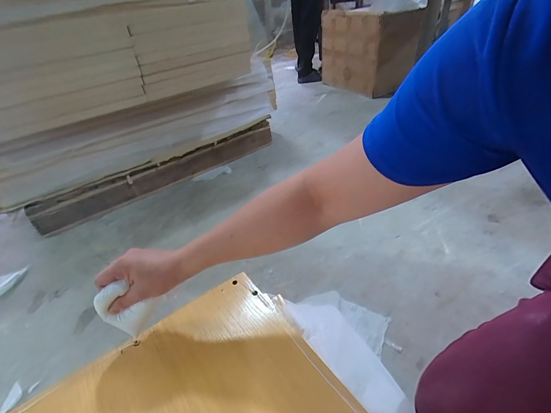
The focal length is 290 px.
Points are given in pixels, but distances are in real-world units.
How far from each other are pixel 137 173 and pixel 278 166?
554 millimetres

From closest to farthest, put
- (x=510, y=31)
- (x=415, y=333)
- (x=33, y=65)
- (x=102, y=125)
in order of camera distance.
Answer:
(x=510, y=31), (x=415, y=333), (x=33, y=65), (x=102, y=125)

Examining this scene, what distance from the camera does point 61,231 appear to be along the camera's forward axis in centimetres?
101.3

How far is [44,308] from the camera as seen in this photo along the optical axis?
77.5cm

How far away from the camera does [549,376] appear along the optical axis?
0.307 m

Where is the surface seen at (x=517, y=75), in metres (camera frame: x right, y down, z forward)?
(0.133, -0.072, 0.159)

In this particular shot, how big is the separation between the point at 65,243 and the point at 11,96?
1.595 feet

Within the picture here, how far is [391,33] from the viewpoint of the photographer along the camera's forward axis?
1.551 meters

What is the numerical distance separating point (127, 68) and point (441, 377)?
100.2 centimetres

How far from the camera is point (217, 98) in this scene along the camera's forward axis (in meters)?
1.202

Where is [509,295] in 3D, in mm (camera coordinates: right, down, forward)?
(533, 202, 657)

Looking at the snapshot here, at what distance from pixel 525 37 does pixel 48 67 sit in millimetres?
937

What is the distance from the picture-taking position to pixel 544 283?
0.404m

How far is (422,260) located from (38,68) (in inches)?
43.13

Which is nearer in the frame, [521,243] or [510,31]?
[510,31]

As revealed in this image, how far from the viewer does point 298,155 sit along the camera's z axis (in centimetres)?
131.4

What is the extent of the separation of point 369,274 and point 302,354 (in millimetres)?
412

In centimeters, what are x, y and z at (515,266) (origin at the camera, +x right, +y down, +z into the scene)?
(59.6, 15.0, 71.9)

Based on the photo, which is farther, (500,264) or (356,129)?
(356,129)

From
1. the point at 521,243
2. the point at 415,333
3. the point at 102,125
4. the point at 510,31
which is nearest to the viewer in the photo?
the point at 510,31

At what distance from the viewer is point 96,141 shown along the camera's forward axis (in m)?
0.983

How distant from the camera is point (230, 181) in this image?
3.885 ft
